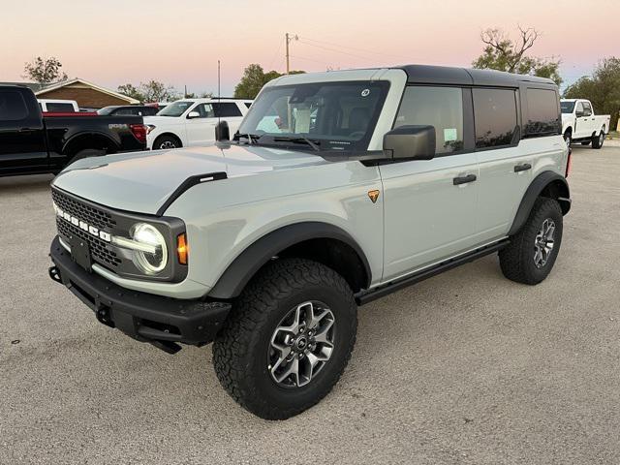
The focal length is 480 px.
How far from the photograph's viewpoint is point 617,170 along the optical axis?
13461 millimetres

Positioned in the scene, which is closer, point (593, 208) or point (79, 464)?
point (79, 464)

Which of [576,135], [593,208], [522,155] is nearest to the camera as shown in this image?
[522,155]

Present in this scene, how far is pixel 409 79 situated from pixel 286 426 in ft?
7.37

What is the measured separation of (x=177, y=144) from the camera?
1291 cm

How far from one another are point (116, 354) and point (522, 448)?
2.53 meters

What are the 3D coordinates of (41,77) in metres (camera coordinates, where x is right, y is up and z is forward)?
(-42.55, 24.61, 75.44)

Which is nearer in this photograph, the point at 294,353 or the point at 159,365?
the point at 294,353

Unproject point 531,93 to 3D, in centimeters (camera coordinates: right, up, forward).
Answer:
(200, 125, 430)

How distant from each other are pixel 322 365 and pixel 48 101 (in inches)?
688

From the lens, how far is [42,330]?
3.56m

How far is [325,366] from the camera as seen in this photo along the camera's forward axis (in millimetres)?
2703

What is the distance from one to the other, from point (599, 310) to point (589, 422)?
1.77 m

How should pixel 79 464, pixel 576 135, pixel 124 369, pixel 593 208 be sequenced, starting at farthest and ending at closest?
pixel 576 135, pixel 593 208, pixel 124 369, pixel 79 464

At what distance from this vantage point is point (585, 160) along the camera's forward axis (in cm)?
1591

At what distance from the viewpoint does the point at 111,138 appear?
30.8 feet

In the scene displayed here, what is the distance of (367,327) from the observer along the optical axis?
12.0 feet

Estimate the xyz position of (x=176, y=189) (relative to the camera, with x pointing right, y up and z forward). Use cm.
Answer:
(-61, 20, 217)

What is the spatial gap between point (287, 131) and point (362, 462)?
2220mm

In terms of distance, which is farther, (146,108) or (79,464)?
(146,108)

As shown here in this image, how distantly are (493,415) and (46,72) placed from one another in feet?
292

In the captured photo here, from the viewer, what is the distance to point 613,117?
129 feet

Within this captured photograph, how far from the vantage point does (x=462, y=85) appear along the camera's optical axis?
356cm
